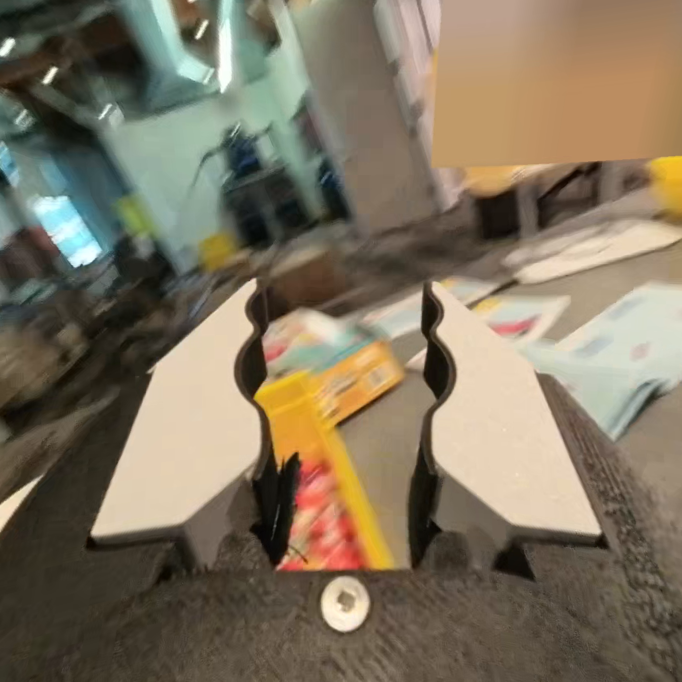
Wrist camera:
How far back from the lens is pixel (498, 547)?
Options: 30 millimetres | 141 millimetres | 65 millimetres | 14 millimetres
65 millimetres
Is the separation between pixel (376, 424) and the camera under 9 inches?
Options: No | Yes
No
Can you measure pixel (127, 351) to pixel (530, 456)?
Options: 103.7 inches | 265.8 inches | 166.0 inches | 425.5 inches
166.0 inches
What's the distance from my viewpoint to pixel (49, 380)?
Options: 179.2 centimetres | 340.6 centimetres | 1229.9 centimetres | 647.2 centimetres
340.6 centimetres
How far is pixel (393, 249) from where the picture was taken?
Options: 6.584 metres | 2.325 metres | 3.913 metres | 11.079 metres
3.913 metres
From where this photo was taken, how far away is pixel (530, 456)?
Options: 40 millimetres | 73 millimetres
73 millimetres
